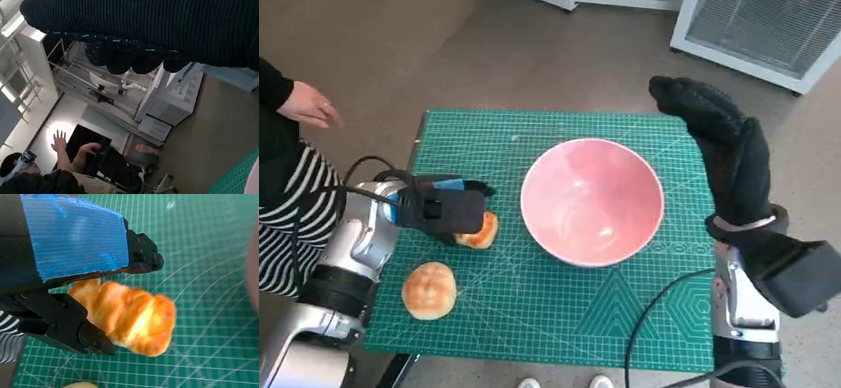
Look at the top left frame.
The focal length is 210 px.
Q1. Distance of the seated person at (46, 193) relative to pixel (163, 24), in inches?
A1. 30.9 inches

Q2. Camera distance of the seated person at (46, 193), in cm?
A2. 70.8 centimeters

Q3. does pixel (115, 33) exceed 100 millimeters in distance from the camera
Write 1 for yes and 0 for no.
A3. 0

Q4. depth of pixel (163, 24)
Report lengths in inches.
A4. 3.0 inches

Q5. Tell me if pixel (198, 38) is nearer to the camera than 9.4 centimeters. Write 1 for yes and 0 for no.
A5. 1

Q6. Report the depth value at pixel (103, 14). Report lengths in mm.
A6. 80 millimeters

